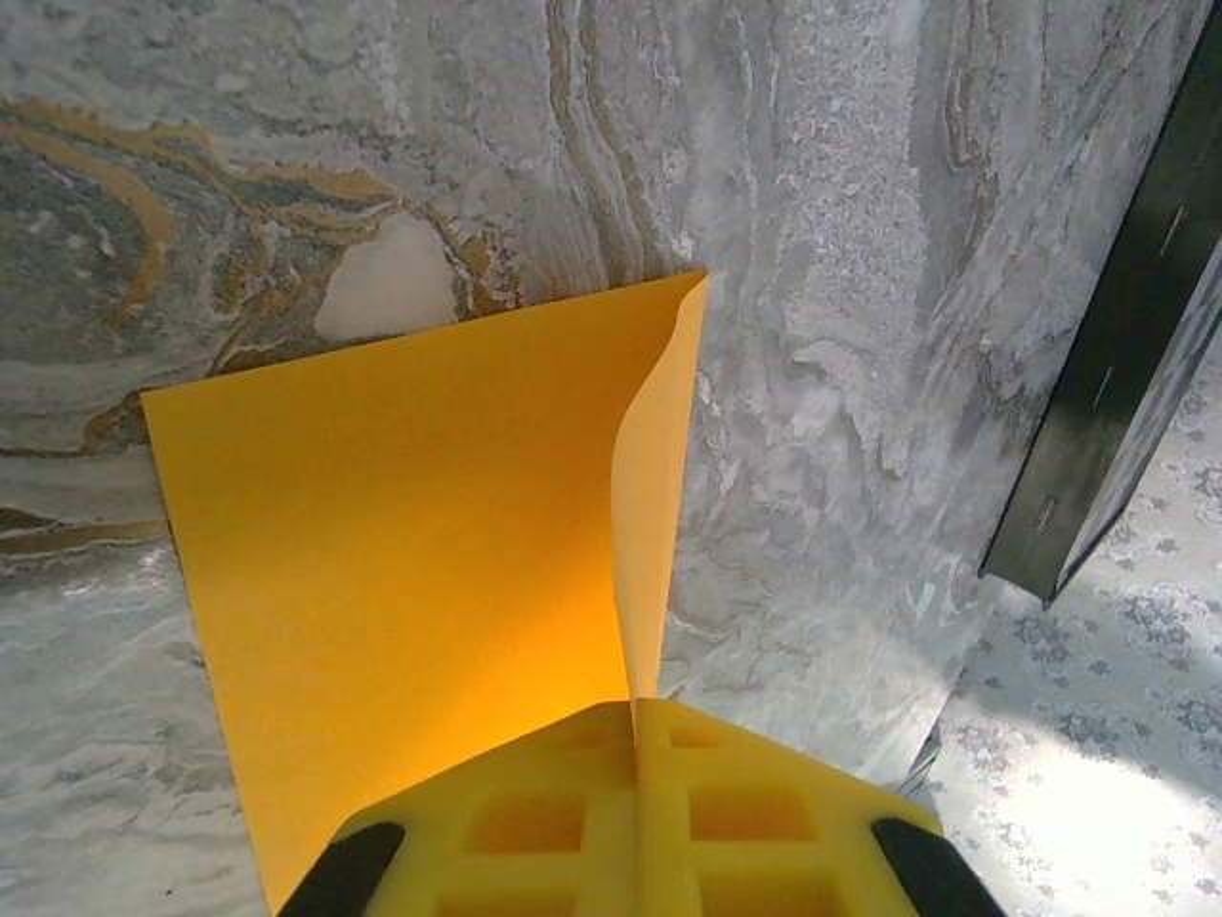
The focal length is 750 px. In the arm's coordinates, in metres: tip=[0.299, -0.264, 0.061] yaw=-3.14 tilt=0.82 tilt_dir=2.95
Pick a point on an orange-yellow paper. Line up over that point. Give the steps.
Orange-yellow paper: at (409, 535)
Going straight down, the gripper lands at: (430, 578)
Error right in the image ≈ -0.002 m
Error up in the image ≈ 0.010 m
Image right, in the arm's axes = (cos(yaw), sin(yaw)) = (cos(-3.14), sin(-3.14)) = (-1.000, -0.002)
Image up, in the arm's axes = (-sin(yaw), cos(yaw)) = (0.002, -1.000)
Move = error right · image right + error up · image up = -0.002 · (-1.000, -0.002) + 0.010 · (0.002, -1.000) = (0.002, -0.010) m
Target = tip + move = (0.299, -0.264) + (0.002, -0.010) = (0.301, -0.274) m
Length of the move = √(0.002² + (-0.010)²) = 0.010 m
Lined up before moving (within 0.02 m)? 0.010 < 0.02, so yes
